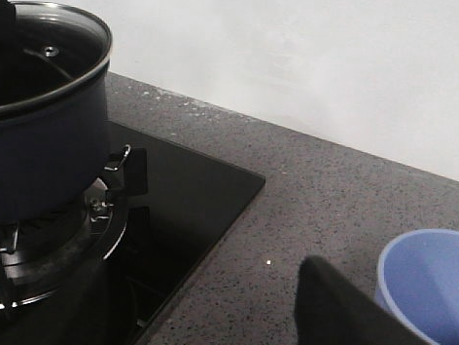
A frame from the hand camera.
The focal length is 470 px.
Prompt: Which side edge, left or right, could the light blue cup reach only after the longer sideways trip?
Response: left

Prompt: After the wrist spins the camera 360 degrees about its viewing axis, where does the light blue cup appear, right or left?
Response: right

